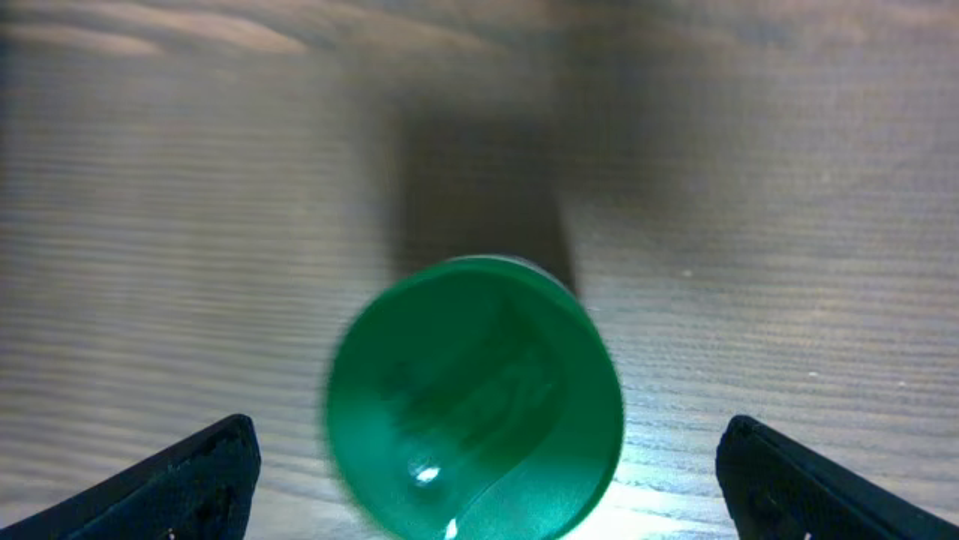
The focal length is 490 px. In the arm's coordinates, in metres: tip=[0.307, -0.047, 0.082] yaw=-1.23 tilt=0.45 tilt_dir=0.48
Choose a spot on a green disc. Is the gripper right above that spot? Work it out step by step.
Green disc: at (474, 399)
Where the gripper would land: (480, 434)
Error right in the picture ≈ -0.002 m
Error up in the picture ≈ 0.007 m
Picture right, in the arm's axes = (cos(yaw), sin(yaw)) = (cos(-1.23), sin(-1.23)) = (0.334, -0.942)
Picture up, in the arm's axes = (-sin(yaw), cos(yaw)) = (0.942, 0.334)
Move = error right × picture right + error up × picture up = -0.002 × (0.334, -0.942) + 0.007 × (0.942, 0.334) = (0.006, 0.004) m
Target = tip + move = (0.307, -0.047) + (0.006, 0.004) = (0.313, -0.043) m
Length of the move = √(0.006² + 0.004²) = 0.007 m
Lined up (within 0.02 m)? 0.007 < 0.02, so yes
